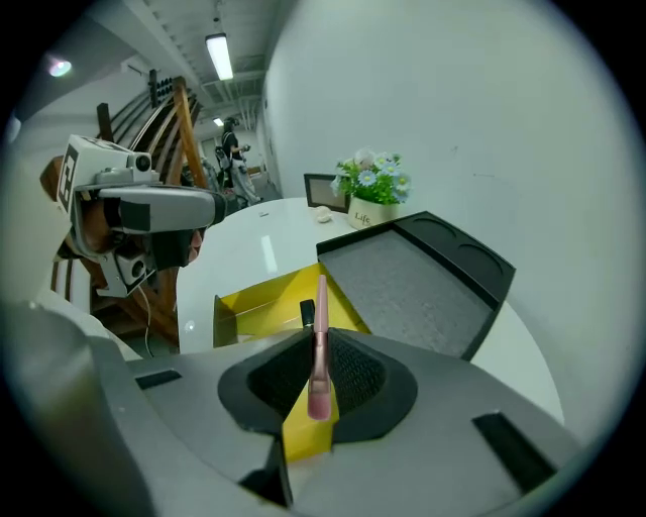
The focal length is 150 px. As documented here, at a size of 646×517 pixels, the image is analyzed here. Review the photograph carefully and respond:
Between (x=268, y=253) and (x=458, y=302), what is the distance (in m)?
0.340

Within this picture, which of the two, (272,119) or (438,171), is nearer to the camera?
(438,171)

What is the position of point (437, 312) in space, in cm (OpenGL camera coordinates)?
(12.4, -6.1, -13.4)

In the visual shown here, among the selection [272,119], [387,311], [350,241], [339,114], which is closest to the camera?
[387,311]

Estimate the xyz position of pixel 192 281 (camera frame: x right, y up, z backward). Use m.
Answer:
(-0.280, -0.057, -0.271)

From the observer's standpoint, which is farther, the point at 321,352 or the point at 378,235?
the point at 378,235

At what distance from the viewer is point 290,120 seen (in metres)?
1.111

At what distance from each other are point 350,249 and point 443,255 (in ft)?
0.443

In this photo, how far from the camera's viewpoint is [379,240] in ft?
0.774

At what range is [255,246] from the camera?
0.352m

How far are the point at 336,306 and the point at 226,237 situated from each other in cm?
36.8

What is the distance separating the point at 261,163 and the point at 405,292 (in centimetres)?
473.6

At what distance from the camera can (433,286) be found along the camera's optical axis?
16.0 centimetres

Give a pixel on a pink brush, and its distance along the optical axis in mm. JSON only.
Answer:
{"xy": [319, 343], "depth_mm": 108}

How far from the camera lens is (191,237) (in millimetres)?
121

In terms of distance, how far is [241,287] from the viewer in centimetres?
25.8

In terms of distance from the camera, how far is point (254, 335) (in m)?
0.186

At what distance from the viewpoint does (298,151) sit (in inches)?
45.78
